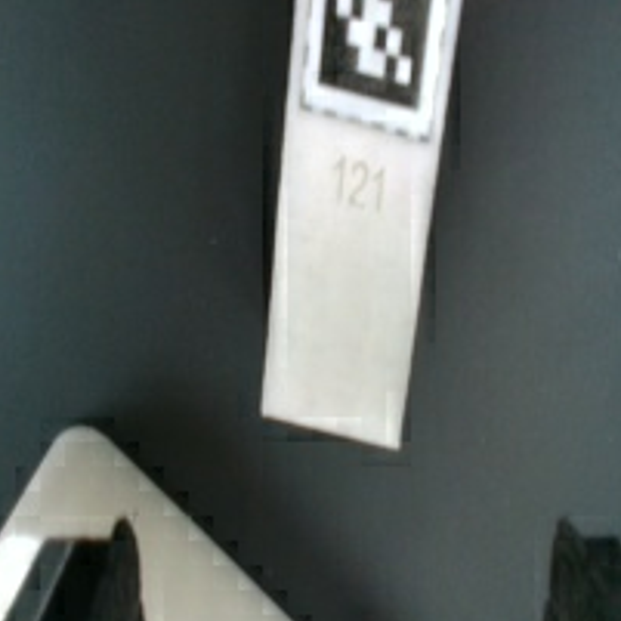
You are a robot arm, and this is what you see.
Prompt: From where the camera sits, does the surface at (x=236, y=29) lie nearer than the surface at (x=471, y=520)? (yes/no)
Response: Yes.

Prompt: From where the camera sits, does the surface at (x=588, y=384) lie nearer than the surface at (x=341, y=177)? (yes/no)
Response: No.

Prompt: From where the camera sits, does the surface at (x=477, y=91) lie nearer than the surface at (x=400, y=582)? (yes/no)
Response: Yes.

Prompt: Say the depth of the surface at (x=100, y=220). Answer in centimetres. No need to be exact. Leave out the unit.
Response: 13

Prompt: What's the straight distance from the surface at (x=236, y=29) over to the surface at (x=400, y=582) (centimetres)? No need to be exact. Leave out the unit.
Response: 10

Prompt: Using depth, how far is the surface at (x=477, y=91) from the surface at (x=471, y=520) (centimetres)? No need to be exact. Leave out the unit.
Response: 7

